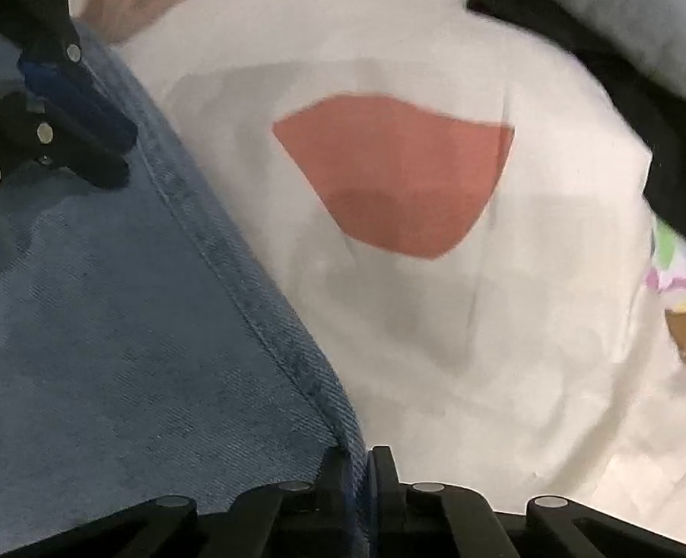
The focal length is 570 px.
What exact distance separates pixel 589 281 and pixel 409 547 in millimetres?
117

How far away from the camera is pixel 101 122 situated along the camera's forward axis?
0.572 ft

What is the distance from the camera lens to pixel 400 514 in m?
0.10

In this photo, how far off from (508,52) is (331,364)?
0.407 ft

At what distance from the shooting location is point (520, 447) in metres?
0.17

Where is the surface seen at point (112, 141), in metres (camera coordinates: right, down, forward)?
(-0.078, -0.048, 0.179)

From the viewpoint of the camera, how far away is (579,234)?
17.3 centimetres

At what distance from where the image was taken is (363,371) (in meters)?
0.16

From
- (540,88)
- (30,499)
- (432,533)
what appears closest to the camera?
(432,533)

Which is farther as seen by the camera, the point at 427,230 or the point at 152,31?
the point at 152,31

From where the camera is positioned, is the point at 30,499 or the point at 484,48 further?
the point at 484,48

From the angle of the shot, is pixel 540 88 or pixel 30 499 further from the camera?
pixel 540 88

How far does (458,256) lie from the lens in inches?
6.68

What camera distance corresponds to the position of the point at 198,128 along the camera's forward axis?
7.46 inches

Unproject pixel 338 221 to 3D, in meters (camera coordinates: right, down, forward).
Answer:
(-0.001, -0.018, 0.172)

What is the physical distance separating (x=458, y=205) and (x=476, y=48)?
0.203 feet

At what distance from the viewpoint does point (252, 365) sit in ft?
0.52

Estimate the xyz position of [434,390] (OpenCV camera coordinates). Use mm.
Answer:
(27, 33, 165)

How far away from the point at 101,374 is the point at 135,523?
88 millimetres

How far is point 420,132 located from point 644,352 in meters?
0.11

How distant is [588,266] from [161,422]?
14.1 cm

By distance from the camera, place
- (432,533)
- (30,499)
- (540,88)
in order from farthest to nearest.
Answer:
(540,88) → (30,499) → (432,533)

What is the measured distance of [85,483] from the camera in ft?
0.47
